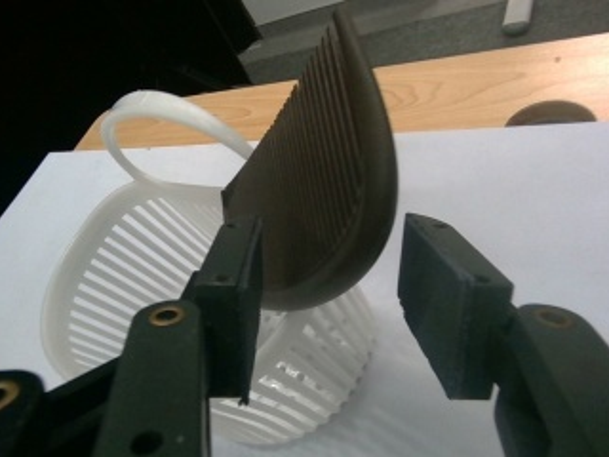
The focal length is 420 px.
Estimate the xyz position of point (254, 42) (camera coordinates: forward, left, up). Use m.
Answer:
(1.778, 0.219, 0.802)

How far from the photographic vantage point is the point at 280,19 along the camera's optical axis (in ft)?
5.60

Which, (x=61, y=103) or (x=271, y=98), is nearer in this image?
(x=271, y=98)

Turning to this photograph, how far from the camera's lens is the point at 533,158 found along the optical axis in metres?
0.23

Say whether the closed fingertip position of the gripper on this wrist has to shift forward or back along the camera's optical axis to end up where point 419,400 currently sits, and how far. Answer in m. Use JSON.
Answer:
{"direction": "forward", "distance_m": 0.074}

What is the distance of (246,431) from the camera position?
179 millimetres

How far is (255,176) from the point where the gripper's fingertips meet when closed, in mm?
30

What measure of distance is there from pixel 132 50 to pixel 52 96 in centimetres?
32.9

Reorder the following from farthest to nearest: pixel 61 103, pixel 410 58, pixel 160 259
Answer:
pixel 410 58, pixel 61 103, pixel 160 259

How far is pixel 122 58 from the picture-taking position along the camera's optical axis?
1.28 metres

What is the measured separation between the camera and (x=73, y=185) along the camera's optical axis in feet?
1.45

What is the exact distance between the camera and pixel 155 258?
237 millimetres

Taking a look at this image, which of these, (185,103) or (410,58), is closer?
(185,103)

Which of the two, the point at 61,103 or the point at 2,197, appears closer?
the point at 2,197

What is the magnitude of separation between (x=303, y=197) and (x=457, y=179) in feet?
0.59

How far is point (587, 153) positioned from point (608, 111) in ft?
0.18

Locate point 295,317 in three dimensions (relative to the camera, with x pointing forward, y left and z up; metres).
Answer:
(0.131, 0.003, -0.028)

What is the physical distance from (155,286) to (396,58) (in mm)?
1288

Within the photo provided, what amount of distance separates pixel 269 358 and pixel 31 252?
14.94 inches

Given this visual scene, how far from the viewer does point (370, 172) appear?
7.5cm

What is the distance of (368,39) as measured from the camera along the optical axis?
1.45 meters

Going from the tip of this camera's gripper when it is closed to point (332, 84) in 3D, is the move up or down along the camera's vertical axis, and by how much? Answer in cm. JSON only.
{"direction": "up", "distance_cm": 3.5}

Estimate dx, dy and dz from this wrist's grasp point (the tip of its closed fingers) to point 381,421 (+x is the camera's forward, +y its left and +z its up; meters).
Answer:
(0.075, -0.029, -0.081)

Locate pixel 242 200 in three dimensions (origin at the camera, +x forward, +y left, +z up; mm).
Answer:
(135, 20, 9)

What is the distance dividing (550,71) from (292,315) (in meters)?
0.26

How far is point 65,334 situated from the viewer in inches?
7.11

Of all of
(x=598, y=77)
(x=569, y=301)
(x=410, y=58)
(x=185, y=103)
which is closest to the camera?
(x=185, y=103)
